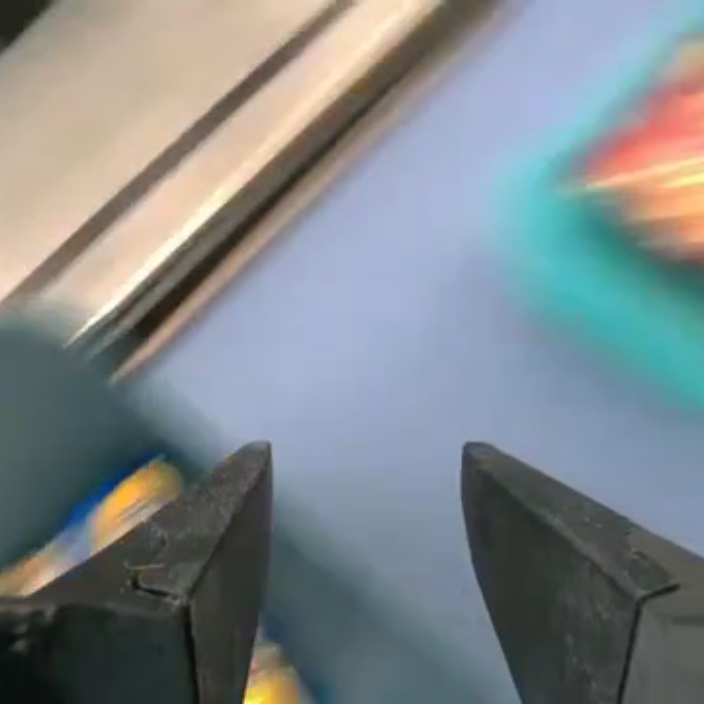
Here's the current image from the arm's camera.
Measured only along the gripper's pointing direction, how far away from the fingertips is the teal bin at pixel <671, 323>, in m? 0.152 m
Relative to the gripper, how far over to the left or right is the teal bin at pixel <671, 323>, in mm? 138 mm right
